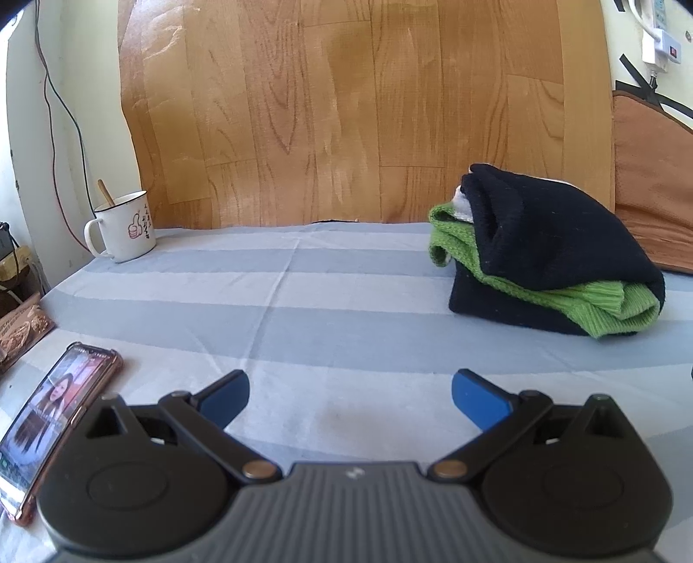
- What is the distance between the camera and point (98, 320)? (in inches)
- 10.4 inches
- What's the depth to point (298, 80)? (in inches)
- 14.4 inches
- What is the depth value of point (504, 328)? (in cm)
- 22.9 centimeters
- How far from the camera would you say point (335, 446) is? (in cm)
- 15.8 centimeters
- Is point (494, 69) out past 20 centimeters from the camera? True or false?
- true
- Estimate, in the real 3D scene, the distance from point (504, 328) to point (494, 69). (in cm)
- 35.8 centimeters
